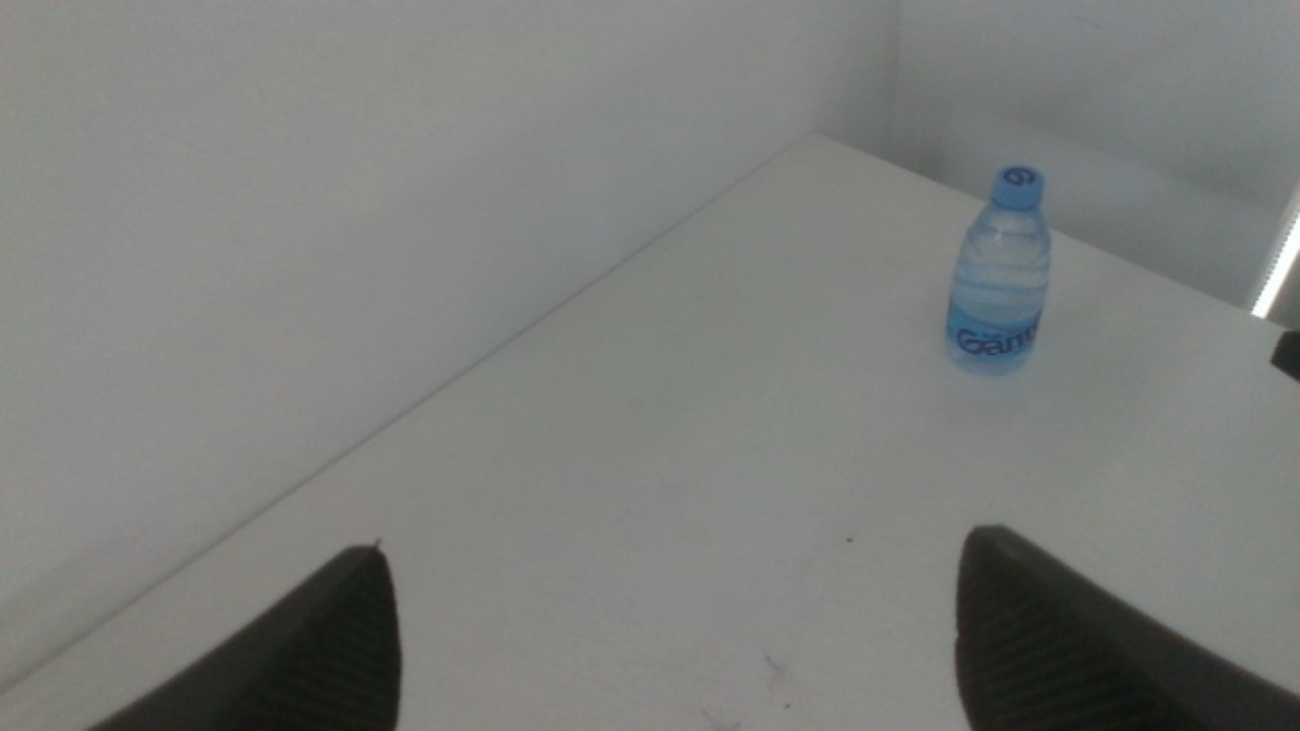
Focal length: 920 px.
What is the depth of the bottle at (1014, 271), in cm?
59.6
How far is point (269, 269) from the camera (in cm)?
61.4
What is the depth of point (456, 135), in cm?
66.7
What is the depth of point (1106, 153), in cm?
88.2
